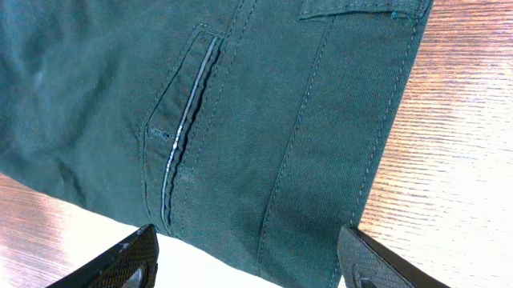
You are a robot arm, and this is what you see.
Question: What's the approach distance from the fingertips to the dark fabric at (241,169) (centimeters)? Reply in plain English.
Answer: Along the tool axis, the dark fabric at (241,169) sits beyond the tool tip by 4.1 centimeters.

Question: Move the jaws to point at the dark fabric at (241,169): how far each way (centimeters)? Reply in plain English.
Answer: The horizontal and vertical correction to target the dark fabric at (241,169) is 0.6 centimeters left and 0.5 centimeters up.

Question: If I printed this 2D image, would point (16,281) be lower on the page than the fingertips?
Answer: Yes.

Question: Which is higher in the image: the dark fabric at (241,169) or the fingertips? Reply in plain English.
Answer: The dark fabric at (241,169) is higher in the image.

